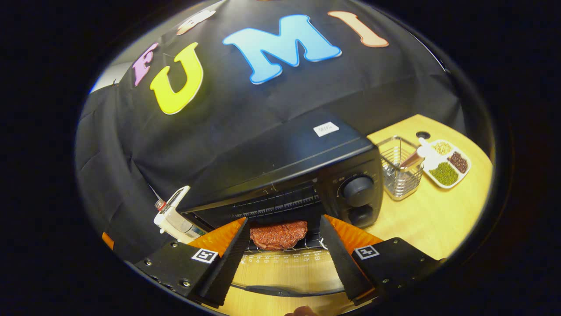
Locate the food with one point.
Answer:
[277, 234]

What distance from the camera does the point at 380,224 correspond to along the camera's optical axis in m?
0.184

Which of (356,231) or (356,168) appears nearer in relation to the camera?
(356,231)

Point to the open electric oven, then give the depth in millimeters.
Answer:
(289, 175), 134 millimeters

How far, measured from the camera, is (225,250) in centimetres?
7.5

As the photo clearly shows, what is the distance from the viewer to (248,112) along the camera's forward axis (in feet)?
1.439

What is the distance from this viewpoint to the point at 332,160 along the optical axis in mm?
122

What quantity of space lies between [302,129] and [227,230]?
20.4 centimetres

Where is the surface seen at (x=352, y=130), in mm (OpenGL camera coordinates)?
(84, 41, -151)

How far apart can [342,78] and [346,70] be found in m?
0.037

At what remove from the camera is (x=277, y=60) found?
0.345 metres

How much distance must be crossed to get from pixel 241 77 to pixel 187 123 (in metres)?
0.303

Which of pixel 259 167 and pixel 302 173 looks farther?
pixel 259 167

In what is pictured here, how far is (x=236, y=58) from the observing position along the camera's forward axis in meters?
0.327

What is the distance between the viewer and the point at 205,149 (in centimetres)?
54.1

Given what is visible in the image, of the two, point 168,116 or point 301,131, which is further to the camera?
point 168,116

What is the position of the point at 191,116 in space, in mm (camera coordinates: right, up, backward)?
(-360, 202, -447)

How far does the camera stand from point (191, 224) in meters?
0.252

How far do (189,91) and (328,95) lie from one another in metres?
0.498
